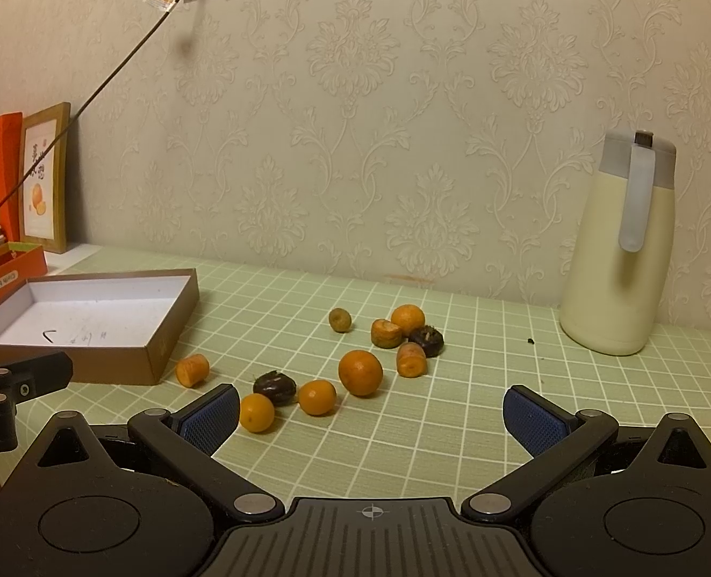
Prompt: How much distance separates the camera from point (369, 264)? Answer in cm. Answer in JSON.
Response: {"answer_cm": 63.6}

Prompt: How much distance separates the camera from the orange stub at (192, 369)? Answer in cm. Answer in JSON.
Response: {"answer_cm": 36.8}

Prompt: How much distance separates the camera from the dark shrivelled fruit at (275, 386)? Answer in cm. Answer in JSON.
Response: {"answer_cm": 34.9}

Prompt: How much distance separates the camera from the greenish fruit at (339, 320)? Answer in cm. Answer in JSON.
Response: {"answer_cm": 47.3}

